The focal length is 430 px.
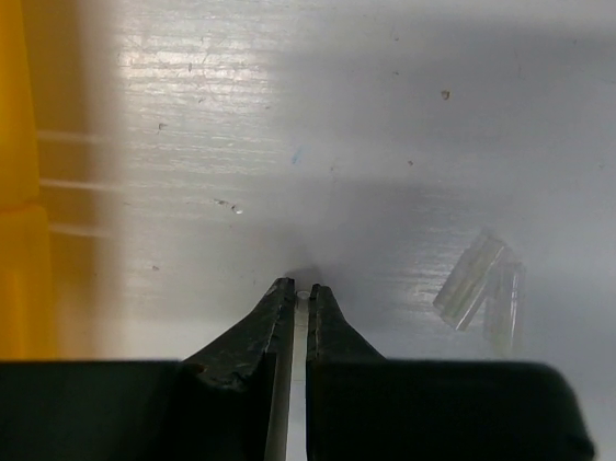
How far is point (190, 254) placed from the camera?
0.489ft

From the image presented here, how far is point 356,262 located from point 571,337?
88 millimetres

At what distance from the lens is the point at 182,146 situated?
5.44 inches

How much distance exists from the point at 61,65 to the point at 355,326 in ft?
0.417

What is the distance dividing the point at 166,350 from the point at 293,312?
6.3 cm

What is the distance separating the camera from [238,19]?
12.7 cm

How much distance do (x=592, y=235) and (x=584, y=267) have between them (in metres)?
0.012

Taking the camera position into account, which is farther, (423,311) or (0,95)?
(423,311)

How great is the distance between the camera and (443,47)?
0.128 m

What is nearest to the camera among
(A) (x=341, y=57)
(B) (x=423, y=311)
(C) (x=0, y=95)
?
(C) (x=0, y=95)

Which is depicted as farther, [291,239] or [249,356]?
[291,239]

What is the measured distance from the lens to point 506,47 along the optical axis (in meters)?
0.128

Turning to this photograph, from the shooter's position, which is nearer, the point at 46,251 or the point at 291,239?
the point at 46,251

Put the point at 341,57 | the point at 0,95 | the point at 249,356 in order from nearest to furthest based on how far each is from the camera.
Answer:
the point at 249,356 < the point at 0,95 < the point at 341,57

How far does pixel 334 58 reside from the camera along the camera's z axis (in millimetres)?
130

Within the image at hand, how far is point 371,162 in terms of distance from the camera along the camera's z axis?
0.139 metres

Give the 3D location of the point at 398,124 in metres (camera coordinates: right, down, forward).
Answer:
(0.028, -0.033, 0.135)

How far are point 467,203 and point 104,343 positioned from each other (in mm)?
140

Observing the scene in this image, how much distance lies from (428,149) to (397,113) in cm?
1.5

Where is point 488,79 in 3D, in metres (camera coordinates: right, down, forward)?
(0.055, -0.046, 0.130)

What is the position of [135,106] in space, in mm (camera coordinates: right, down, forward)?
(-53, -38, 135)

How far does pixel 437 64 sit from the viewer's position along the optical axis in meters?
0.129

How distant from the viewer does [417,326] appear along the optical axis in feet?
0.512
